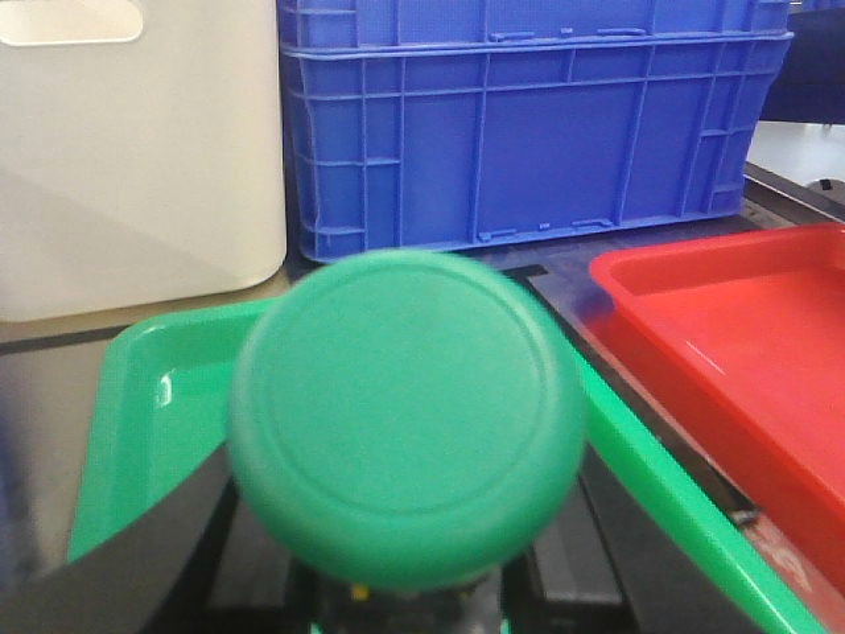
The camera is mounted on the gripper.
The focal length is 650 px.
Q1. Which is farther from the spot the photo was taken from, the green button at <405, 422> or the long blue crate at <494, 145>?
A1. long blue crate

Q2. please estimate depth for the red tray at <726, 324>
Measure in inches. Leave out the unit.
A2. 17.9

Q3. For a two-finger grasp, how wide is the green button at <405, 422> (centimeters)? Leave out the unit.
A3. 3.8

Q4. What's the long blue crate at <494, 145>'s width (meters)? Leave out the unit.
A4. 0.159

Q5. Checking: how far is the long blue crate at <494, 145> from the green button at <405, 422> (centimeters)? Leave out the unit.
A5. 46.8

